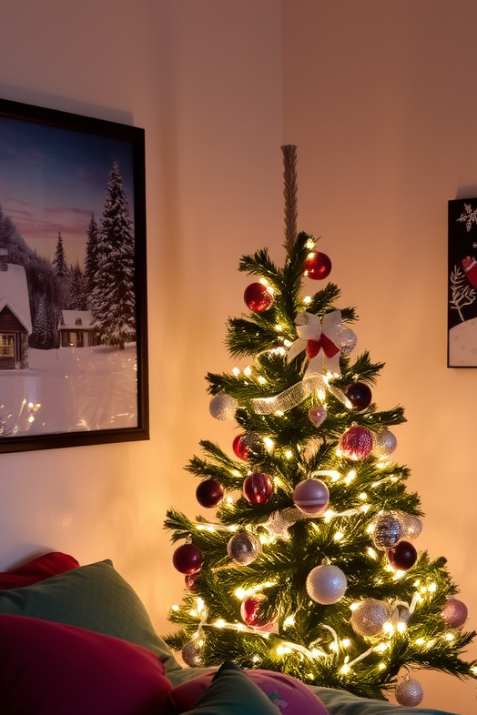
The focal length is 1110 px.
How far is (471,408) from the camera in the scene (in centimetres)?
340

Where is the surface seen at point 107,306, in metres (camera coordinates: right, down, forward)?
(-0.37, -0.14, 3.24)

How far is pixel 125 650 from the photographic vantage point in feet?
7.40

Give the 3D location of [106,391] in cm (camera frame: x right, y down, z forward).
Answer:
(-38, 10, 324)

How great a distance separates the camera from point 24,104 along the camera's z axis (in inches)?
119

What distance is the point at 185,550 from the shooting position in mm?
2978

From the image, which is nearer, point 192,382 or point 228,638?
point 228,638

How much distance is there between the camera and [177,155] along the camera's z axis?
3.49 m

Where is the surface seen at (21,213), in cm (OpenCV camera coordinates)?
(-57, -38, 301)

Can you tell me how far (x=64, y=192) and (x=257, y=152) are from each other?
0.86 meters

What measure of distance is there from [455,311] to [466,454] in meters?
0.44

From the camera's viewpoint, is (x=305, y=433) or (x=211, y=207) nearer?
(x=305, y=433)

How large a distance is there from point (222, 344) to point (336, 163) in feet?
2.29

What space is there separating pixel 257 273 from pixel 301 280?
14 centimetres

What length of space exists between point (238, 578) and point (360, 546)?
1.14ft

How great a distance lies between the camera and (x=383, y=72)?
11.7 feet

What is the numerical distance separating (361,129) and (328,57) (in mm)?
274

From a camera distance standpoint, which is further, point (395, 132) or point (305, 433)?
point (395, 132)

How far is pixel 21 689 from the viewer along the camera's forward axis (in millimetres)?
2053

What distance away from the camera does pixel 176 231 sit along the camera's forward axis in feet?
11.5

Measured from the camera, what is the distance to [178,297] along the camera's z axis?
3504mm
